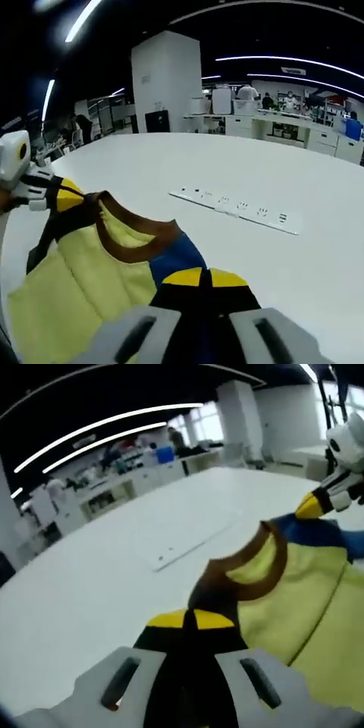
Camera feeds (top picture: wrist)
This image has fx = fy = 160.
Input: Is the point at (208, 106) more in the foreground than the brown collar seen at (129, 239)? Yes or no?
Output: No
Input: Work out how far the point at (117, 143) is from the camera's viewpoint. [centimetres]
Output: 110.8
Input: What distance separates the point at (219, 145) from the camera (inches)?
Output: 27.4
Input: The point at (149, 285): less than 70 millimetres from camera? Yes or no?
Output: No
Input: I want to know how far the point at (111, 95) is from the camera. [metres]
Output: 5.092
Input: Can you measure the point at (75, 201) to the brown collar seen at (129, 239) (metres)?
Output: 0.109
